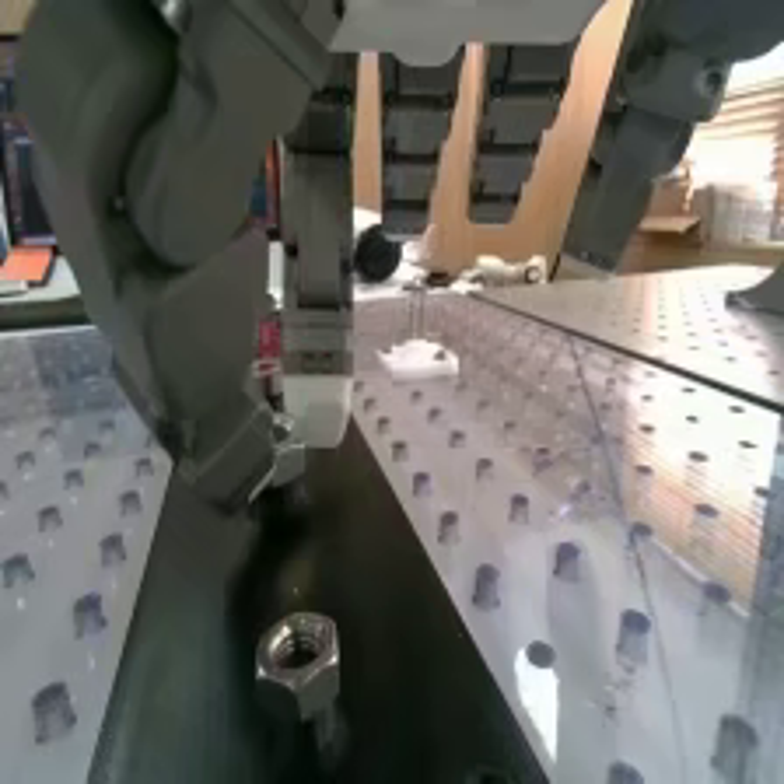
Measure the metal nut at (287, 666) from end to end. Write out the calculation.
True size ≈ 1.2 cm
Opposite edges: (257, 666), (337, 666)
Apparent size = 337 − 257 = 80 px
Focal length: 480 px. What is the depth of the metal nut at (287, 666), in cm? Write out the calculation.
Distance from the camera = focal length × true size ÷ apparent size = 480 × 1.2 ÷ 80 = 7.2 cm
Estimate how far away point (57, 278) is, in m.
1.159
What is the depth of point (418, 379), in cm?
26.3
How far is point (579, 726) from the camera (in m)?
0.088
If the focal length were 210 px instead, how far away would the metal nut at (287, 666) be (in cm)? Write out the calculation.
Distance from the camera = focal length × true size ÷ apparent size = 210 × 1.2 ÷ 80 = 3.1 cm
